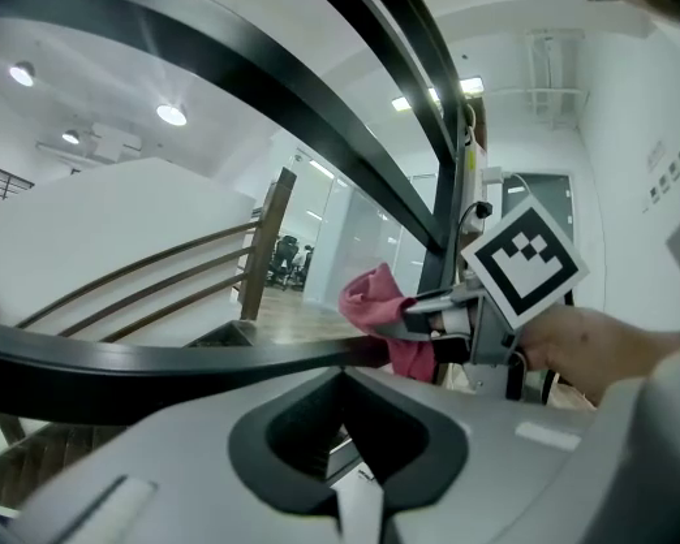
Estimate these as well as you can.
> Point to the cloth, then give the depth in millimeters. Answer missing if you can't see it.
column 378, row 314, 183 millimetres
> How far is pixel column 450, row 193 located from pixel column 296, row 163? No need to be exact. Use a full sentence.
The direct distance between pixel column 450, row 193 and pixel column 296, row 163 works out to 3055 millimetres.
